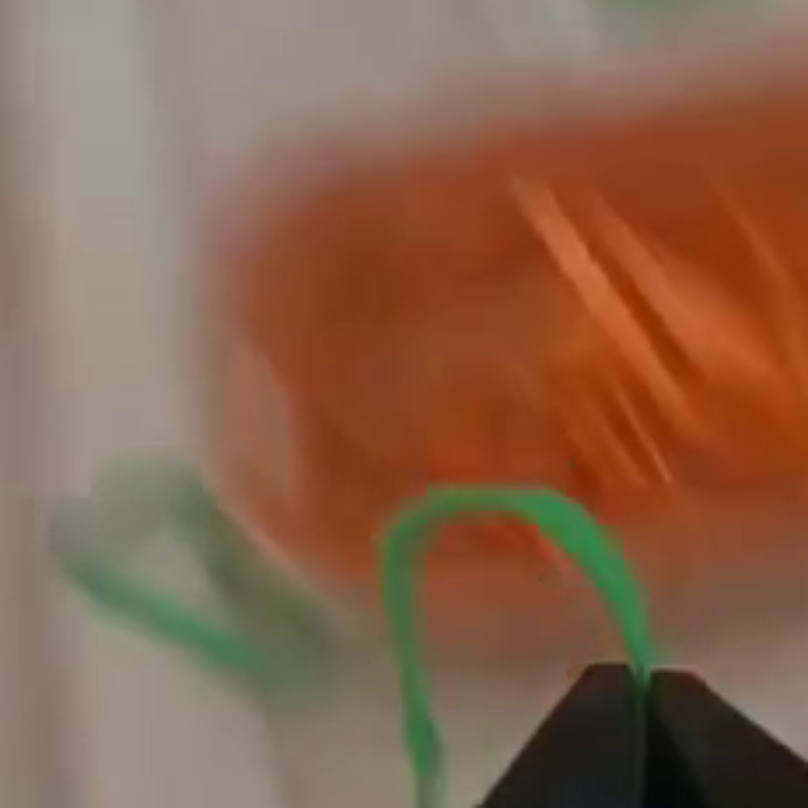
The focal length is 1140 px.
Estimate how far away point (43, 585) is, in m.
0.266
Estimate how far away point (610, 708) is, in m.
0.094
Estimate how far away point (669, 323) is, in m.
0.237
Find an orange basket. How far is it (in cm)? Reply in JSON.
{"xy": [645, 302], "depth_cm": 24.0}
